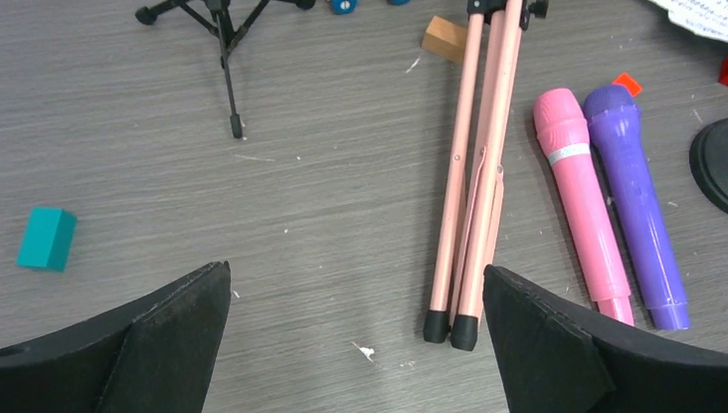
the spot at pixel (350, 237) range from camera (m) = 0.391
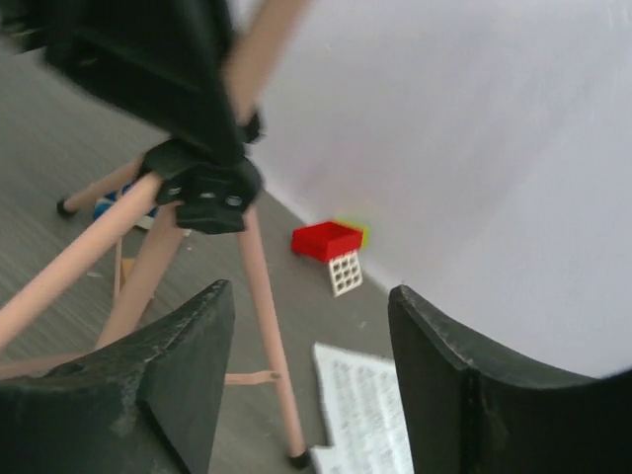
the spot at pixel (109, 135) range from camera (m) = 0.587
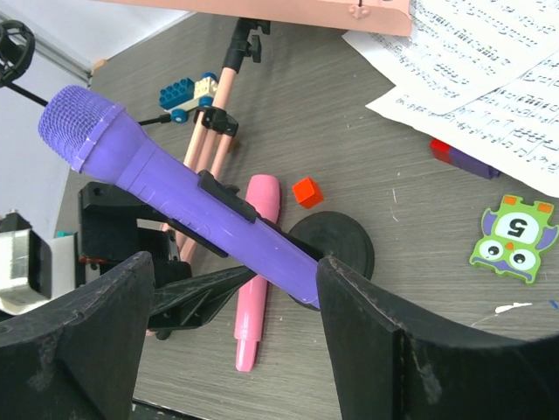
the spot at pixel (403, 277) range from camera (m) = 0.392
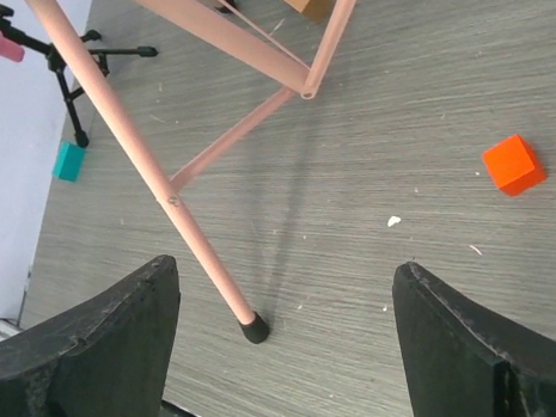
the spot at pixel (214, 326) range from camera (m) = 0.478
